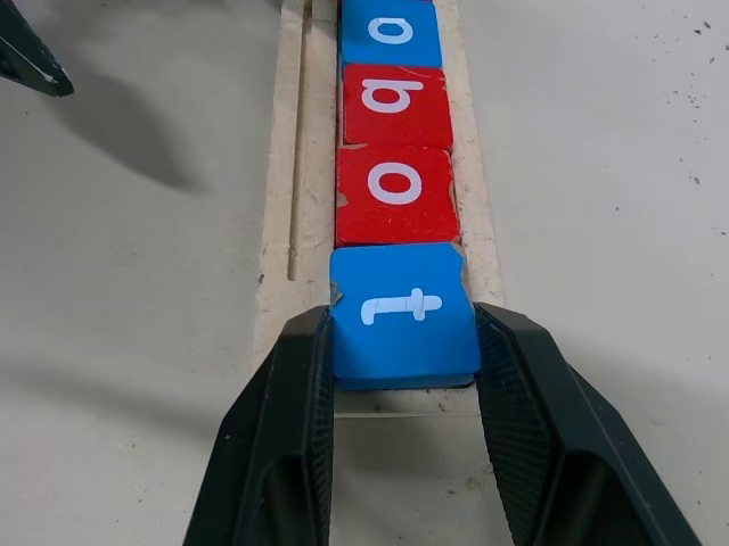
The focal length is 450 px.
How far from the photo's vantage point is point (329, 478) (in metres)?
0.074

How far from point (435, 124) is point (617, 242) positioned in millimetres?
61

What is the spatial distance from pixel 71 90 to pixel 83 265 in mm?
44

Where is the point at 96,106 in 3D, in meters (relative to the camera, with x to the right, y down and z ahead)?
(-0.079, -0.051, 0.134)

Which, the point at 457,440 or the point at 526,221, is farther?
the point at 526,221

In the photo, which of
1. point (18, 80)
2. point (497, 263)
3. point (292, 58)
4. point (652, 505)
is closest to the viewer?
point (652, 505)

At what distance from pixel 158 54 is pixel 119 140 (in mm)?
36

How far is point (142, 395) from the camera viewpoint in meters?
0.100

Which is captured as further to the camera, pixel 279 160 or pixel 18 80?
pixel 279 160

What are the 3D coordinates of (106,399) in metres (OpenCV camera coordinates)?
(-0.056, 0.028, 0.099)

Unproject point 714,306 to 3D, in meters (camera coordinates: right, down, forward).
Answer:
(0.096, 0.009, 0.118)

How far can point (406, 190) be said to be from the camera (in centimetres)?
11.2

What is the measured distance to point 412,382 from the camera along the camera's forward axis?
0.284 feet

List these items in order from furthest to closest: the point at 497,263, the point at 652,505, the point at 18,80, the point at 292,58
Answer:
1. the point at 292,58
2. the point at 497,263
3. the point at 18,80
4. the point at 652,505

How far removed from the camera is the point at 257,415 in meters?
0.064

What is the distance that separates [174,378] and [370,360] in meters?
0.048

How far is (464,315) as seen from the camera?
90 millimetres

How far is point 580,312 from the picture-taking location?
0.115 m

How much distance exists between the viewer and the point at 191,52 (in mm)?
145

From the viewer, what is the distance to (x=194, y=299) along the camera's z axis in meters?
0.110

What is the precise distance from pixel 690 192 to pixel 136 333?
6.37 inches

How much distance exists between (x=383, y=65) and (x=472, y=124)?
32mm

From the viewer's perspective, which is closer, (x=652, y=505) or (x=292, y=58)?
(x=652, y=505)
